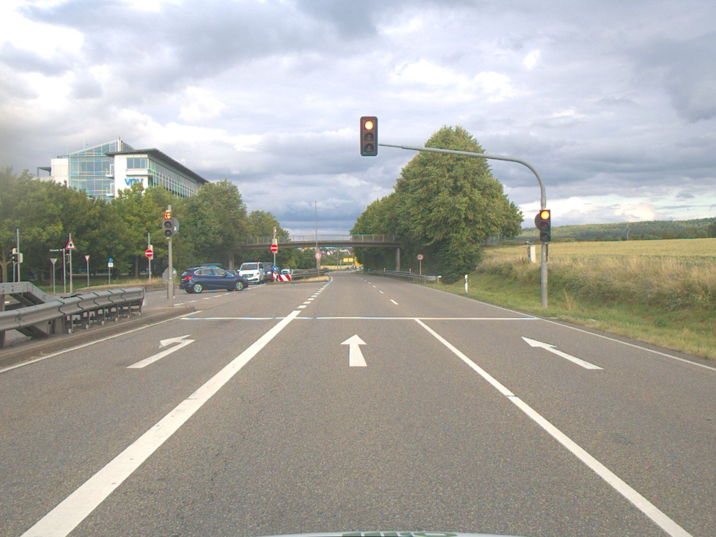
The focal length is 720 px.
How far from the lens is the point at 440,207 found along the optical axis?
203 feet

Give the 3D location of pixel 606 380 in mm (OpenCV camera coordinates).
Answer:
(3340, 1434, 9708)

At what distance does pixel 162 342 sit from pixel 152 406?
21.4ft

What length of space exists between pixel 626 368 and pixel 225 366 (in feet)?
19.5

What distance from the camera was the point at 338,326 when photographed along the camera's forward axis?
58.3 feet

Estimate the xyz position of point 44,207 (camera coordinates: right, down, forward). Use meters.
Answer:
(-27.58, -5.10, 63.75)

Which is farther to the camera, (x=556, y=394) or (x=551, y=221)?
(x=551, y=221)

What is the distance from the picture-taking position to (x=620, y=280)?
27729mm

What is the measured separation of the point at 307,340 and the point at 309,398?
636 centimetres

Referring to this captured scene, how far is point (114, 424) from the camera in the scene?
23.0 ft

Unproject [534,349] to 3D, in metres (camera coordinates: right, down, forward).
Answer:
(3.20, 1.40, 13.09)

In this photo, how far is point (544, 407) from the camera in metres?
7.82

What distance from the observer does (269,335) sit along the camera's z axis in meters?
15.5

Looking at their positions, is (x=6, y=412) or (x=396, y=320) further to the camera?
(x=396, y=320)

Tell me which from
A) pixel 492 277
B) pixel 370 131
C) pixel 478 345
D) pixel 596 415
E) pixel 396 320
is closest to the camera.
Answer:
pixel 596 415

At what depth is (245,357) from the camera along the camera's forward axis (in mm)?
11835

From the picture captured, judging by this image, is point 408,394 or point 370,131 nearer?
point 408,394

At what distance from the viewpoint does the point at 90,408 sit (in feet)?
25.2

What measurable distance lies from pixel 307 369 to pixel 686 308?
15273 mm

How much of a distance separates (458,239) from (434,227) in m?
2.64

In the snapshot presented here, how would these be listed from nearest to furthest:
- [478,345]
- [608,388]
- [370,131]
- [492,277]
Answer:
[608,388] < [478,345] < [370,131] < [492,277]

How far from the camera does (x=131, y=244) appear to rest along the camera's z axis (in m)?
77.3

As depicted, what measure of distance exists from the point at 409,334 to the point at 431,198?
49.7 m
